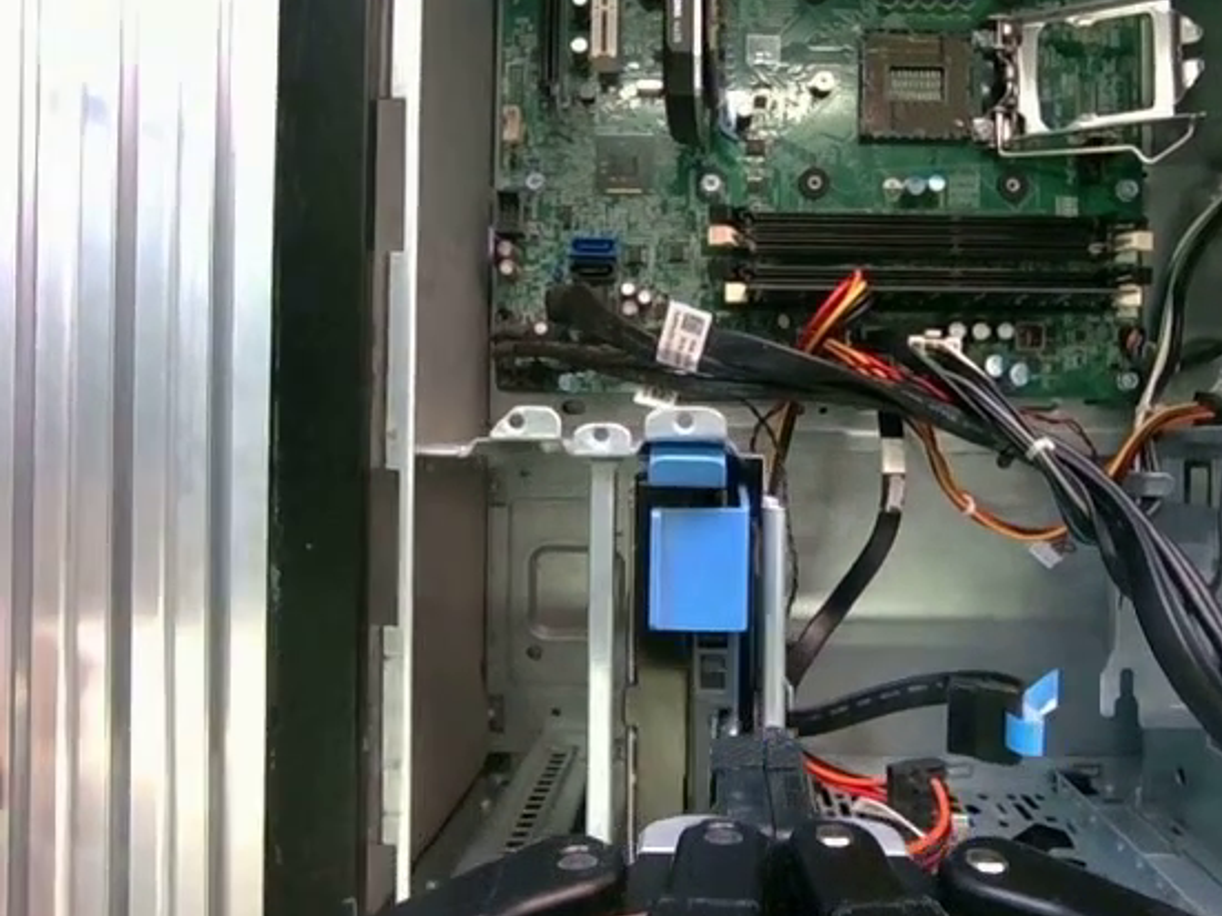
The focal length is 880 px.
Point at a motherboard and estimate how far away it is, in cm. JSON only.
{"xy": [757, 80], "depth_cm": 33.2}
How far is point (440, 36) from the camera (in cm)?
26.6
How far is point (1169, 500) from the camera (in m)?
0.299
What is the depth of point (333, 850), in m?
0.171
